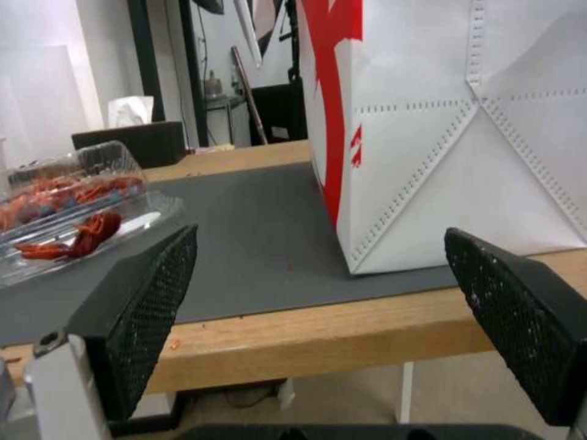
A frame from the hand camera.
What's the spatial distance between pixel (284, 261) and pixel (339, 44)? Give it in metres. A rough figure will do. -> Roughly 0.16 metres
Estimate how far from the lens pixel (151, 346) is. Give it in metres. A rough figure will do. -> Roughly 0.09 metres
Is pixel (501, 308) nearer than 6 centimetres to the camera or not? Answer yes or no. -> No
